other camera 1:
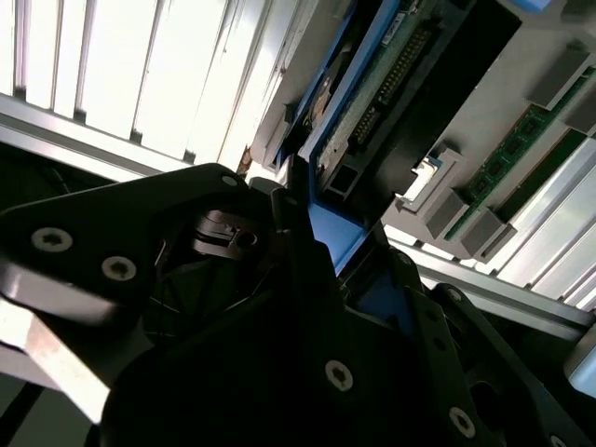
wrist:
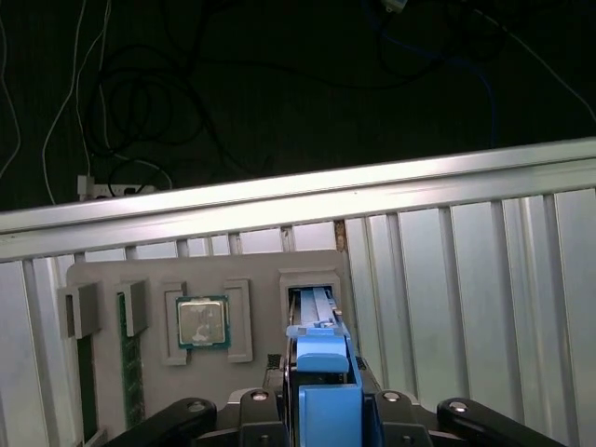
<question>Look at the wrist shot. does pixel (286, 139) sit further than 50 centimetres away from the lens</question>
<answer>yes</answer>
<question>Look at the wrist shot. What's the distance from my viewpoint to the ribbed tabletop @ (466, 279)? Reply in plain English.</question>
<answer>Measured from the camera, the ribbed tabletop @ (466, 279) is 27.9 centimetres away.</answer>
